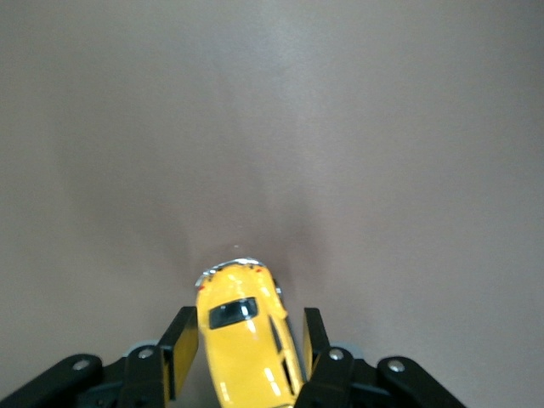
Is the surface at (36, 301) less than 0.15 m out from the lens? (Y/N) N
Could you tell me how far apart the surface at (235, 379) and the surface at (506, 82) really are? 0.217 m
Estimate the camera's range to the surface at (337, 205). 0.190 m
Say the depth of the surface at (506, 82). 0.187 m
